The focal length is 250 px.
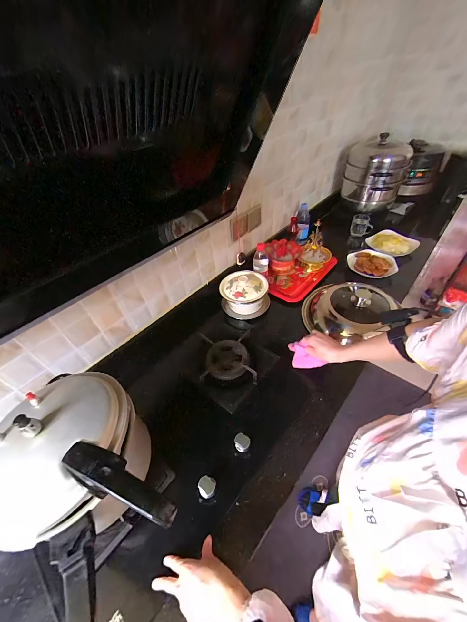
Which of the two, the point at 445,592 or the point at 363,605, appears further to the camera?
the point at 363,605

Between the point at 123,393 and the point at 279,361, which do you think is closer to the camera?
the point at 123,393

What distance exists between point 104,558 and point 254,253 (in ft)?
3.207

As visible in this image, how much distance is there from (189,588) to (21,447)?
36.5cm

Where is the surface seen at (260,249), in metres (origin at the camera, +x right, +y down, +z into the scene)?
(0.109, -0.252, 1.011)

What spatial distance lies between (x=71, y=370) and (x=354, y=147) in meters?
1.550

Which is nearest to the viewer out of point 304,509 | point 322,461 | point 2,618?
point 2,618

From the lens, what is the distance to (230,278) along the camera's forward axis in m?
0.991

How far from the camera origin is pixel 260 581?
1003 millimetres

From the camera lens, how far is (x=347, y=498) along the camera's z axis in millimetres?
382

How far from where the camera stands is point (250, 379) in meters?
0.734

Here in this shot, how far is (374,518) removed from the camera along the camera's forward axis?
32.6 cm

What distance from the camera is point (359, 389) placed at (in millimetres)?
1065

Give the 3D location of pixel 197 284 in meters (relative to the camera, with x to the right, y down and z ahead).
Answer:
(-0.137, -0.103, 0.946)

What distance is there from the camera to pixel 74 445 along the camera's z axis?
39.1cm

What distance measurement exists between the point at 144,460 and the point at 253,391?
0.338m

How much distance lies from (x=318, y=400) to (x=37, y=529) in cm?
63.7

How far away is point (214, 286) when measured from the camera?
963mm

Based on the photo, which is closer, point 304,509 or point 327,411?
point 327,411

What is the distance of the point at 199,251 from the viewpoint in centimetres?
86.3

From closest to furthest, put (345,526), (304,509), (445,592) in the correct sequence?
(445,592), (345,526), (304,509)

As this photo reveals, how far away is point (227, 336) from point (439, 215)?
155.3 cm

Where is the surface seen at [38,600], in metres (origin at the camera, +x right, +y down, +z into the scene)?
(-0.374, 0.555, 0.471)
